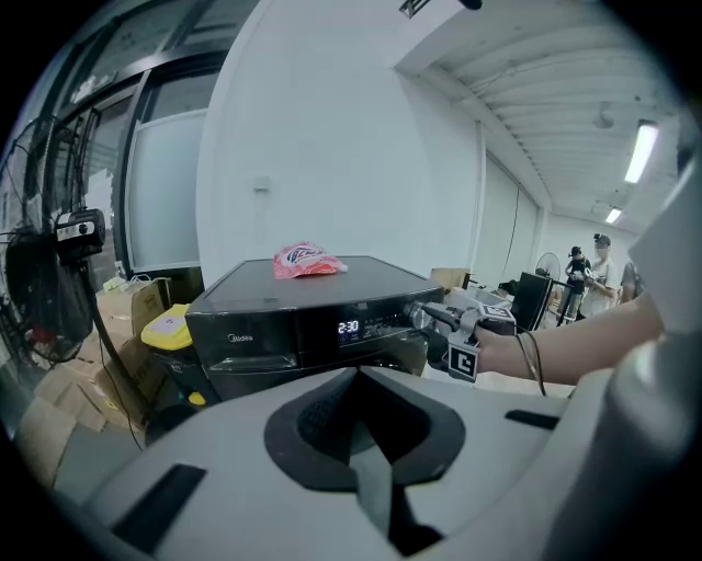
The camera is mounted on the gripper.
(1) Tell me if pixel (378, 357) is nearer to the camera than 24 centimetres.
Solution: No
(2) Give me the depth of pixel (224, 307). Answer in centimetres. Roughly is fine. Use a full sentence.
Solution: Pixel (224, 307) is at a depth of 25 centimetres.
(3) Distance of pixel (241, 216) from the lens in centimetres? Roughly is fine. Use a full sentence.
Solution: The distance between the lens and pixel (241, 216) is 78 centimetres.
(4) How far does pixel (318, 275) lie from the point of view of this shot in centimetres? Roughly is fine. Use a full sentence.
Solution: Along the camera's viewing axis, pixel (318, 275) is 46 centimetres out.
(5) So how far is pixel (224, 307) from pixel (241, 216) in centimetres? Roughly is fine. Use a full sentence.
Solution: A straight line from pixel (224, 307) to pixel (241, 216) would be 77 centimetres long.
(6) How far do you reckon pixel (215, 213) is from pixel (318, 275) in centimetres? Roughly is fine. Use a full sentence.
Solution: The real-world distance between pixel (215, 213) and pixel (318, 275) is approximately 79 centimetres.
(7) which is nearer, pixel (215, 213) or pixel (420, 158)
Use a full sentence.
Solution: Pixel (215, 213) and pixel (420, 158) differ in depth, and the closer of them is pixel (215, 213).
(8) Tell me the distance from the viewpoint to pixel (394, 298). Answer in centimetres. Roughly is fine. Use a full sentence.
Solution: The distance between the lens and pixel (394, 298) is 34 centimetres.
